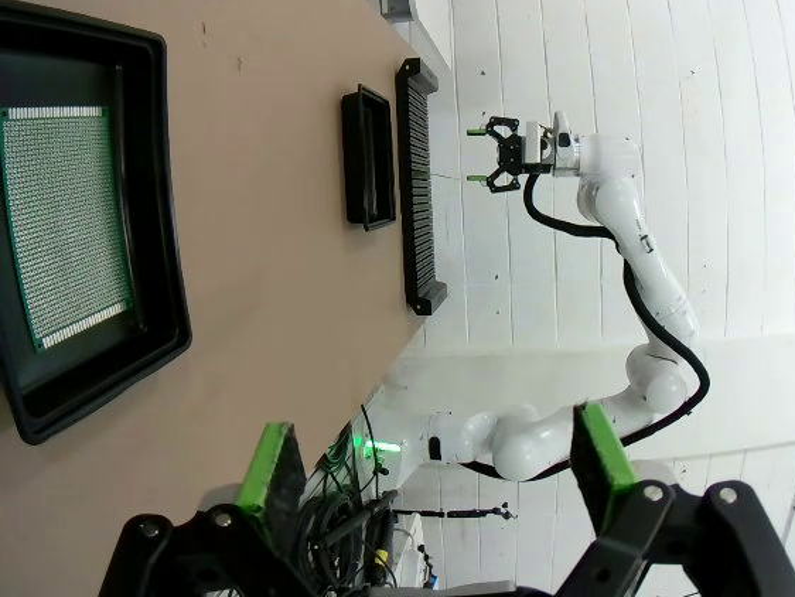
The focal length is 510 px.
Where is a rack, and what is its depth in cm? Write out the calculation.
Pixel: (419, 188)
Endpoints: (413, 58), (426, 315)
Size in the image = √((426 - 413)² + (315 - 58)²) = 257 px
Actual size ≈ 47.3 cm
Depth = focal length × actual size / size in the image = 510 × 47.3 / 257 = 93.9 cm
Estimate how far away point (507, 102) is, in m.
2.02
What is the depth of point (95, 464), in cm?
21.7
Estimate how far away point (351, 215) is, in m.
0.63
